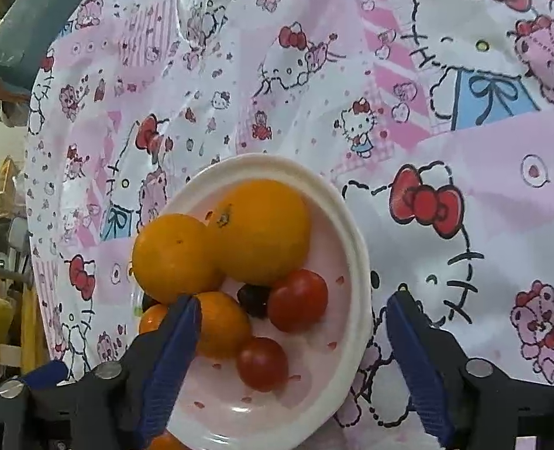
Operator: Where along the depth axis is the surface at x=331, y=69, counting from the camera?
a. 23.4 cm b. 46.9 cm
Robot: a
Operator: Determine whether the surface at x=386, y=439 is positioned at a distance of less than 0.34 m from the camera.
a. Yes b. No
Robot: a
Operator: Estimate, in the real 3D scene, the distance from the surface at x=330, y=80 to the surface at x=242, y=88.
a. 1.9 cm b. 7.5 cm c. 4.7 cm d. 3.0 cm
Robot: b
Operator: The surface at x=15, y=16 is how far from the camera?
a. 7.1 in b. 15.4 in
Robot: b
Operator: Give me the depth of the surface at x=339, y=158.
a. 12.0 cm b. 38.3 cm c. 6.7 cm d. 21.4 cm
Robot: d
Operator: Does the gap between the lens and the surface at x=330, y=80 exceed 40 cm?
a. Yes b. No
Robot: b
